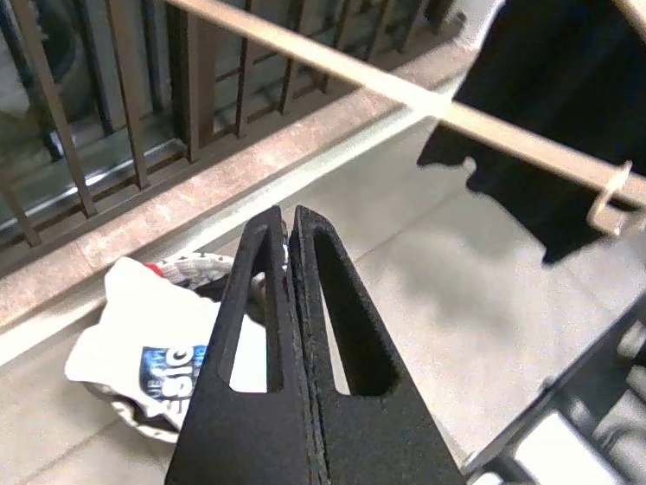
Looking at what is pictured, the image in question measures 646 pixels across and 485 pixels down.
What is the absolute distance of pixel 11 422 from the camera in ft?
3.973

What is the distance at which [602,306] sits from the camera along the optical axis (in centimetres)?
169.7

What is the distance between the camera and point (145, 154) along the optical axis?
1164mm

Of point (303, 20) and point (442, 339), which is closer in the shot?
point (303, 20)

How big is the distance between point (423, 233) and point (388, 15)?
60.7 cm

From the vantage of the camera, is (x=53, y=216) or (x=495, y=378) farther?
(x=495, y=378)

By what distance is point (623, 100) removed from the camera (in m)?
0.802

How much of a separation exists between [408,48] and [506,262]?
2.137ft

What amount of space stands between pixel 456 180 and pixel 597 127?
0.910 metres

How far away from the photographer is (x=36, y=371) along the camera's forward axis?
4.159 ft

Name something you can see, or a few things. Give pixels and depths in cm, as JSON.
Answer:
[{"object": "garment", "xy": [153, 346], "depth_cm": 98.8}]

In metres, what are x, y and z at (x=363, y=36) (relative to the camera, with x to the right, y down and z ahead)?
(0.089, -0.484, 1.361)

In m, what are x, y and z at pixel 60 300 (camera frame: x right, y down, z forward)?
(-0.556, 0.123, 1.124)

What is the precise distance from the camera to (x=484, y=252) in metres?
1.680

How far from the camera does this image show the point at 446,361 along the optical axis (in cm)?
151.8

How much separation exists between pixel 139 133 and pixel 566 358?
124.1 centimetres

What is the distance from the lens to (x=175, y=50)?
0.976 m
